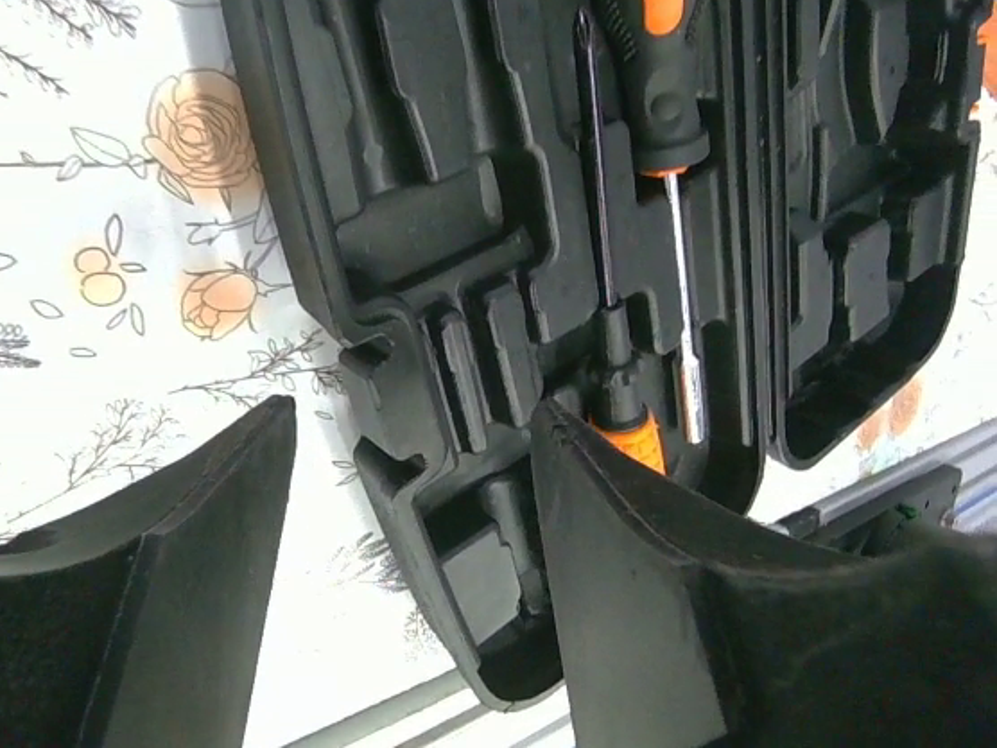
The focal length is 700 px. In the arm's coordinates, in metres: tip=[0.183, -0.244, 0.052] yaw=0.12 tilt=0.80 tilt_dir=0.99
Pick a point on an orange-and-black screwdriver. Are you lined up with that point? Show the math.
Orange-and-black screwdriver: pixel (624, 420)
Spot straight below the gripper: (367, 386)
Error right in the picture: about 0.090 m
Error up in the picture: about -0.031 m
Picture right, in the arm's axes = (cos(yaw), sin(yaw)) = (cos(0.12), sin(0.12)) = (0.993, 0.120)
Picture up, in the arm's axes = (-sin(yaw), cos(yaw)) = (-0.120, 0.993)
Move = error right * picture right + error up * picture up = 0.090 * (0.993, 0.120) + (-0.031) * (-0.120, 0.993) = (0.093, -0.020) m
New position = tip + move = (0.183, -0.244) + (0.093, -0.020) = (0.276, -0.264) m
Length of the move = sqrt(0.093^2 + (-0.020)^2) = 0.095 m
Lined up (within 0.02 m)? 0.095 >= 0.02, so no
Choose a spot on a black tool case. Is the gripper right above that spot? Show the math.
Black tool case: pixel (397, 17)
Spot straight below the gripper: (367, 386)
Error right in the picture: about 0.009 m
Error up in the picture: about 0.081 m
Picture right, in the arm's axes = (cos(yaw), sin(yaw)) = (cos(0.12), sin(0.12)) = (0.993, 0.120)
Picture up, in the arm's axes = (-sin(yaw), cos(yaw)) = (-0.120, 0.993)
Move = error right * picture right + error up * picture up = 0.009 * (0.993, 0.120) + 0.081 * (-0.120, 0.993) = (-0.001, 0.082) m
New position = tip + move = (0.183, -0.244) + (-0.001, 0.082) = (0.182, -0.162) m
Length of the move = sqrt((-0.001)^2 + 0.082^2) = 0.082 m
Lined up (within 0.02 m)? 0.082 >= 0.02, so no
